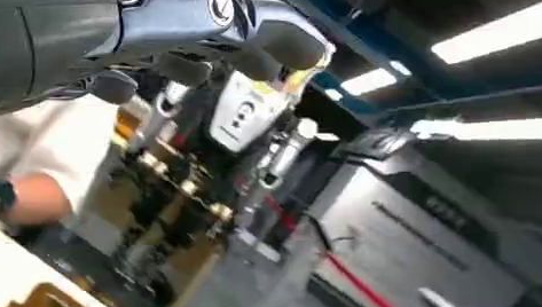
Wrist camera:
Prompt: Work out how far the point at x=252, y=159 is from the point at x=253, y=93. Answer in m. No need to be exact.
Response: 0.3 m

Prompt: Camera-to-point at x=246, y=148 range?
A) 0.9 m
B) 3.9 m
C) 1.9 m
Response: C

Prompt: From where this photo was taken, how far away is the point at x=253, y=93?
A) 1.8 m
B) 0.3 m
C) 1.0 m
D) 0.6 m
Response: A

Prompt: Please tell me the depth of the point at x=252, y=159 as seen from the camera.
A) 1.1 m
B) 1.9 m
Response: B

